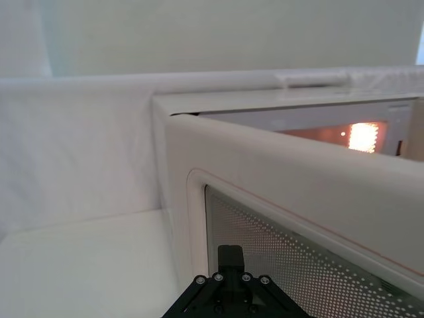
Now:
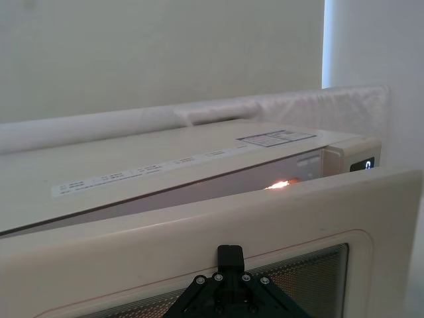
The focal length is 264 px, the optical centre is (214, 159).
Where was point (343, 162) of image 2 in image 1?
out of view
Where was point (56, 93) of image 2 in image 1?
[183, 57]
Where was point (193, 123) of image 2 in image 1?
[289, 86]
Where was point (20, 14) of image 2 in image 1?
out of view
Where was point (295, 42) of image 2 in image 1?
[392, 18]
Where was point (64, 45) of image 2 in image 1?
[192, 18]
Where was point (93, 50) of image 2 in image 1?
[212, 23]
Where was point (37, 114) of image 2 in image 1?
[168, 72]
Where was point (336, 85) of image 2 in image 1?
out of view
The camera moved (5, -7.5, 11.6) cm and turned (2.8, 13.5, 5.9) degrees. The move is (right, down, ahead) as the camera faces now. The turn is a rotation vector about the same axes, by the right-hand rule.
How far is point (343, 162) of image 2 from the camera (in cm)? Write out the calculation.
Match in image 1: out of view, so can't triangulate
Estimated depth ≈ 29.9 cm
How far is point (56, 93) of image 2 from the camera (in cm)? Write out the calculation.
Match in image 1: (183, 57)
Lens distortion: small
Without the rotation = (183, 57) rotated by (-2.8, -13.5, -5.9) degrees = (108, 73)
Parallax in x = 108 - 56 = 52 px
Pixels from centre = 108 - 214 = -106 px
Depth = (focal length * move right - pixels from centre * move ahead) / parallax = (264 * 5 - (-106) * 11.6) / 52 = (1320 - (-1229.6)) / 52 = 2549.6 / 52 = 49.0 cm
